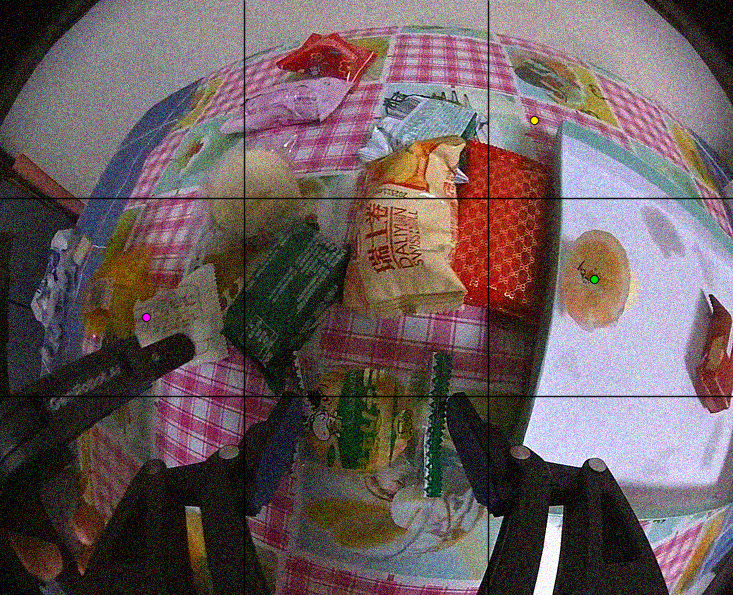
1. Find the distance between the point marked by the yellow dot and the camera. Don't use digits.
Fifteen centimetres.
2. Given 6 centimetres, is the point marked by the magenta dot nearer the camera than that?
No.
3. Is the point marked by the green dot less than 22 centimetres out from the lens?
Yes.
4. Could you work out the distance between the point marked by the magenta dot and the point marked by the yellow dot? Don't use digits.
Thirty-two centimetres.
